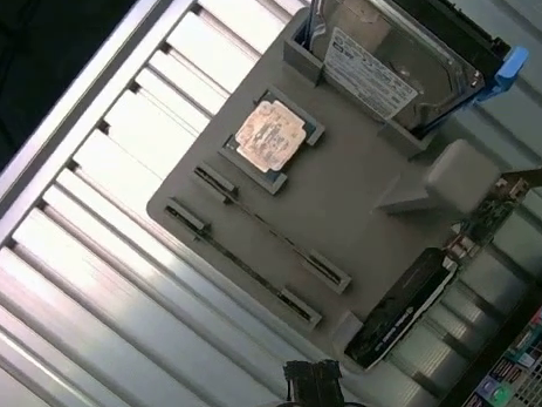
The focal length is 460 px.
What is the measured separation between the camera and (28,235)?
14.72 inches

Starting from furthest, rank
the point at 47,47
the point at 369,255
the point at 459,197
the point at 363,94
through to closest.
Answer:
1. the point at 47,47
2. the point at 369,255
3. the point at 363,94
4. the point at 459,197

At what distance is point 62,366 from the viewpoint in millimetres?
367

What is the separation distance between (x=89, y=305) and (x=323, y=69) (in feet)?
0.85

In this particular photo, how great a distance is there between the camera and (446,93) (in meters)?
0.25

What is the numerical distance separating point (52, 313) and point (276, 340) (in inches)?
7.18

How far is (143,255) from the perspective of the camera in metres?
0.37

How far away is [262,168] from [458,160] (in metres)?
0.16

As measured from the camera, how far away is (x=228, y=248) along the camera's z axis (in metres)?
0.36

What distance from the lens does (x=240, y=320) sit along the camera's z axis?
366 millimetres

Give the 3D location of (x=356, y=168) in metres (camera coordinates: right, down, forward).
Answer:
(0.067, -0.027, 0.362)

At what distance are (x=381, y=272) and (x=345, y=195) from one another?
2.61 inches

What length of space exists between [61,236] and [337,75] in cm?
24.9

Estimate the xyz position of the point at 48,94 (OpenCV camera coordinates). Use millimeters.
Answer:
(-563, -275, 1201)

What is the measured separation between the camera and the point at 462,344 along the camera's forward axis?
14.27 inches

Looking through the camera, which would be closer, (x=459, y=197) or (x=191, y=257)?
(x=459, y=197)

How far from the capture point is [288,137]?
0.35 m

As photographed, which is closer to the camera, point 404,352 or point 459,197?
point 459,197

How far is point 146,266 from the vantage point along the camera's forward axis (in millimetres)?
370

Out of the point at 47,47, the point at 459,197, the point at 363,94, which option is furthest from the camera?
the point at 47,47

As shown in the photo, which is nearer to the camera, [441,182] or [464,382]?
[441,182]

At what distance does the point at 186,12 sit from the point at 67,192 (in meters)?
0.17

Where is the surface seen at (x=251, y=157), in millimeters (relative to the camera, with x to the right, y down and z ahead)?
(-15, -34, 352)
